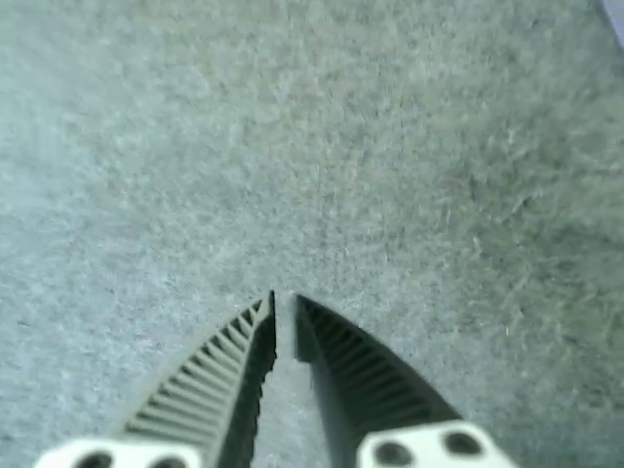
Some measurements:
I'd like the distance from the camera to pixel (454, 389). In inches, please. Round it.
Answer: approx. 10 in
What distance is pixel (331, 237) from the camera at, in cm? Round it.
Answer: approx. 27 cm
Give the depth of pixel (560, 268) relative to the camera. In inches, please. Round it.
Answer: approx. 10 in
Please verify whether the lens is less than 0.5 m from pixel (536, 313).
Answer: yes
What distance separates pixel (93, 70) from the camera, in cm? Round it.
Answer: approx. 31 cm
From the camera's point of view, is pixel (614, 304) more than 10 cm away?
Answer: yes
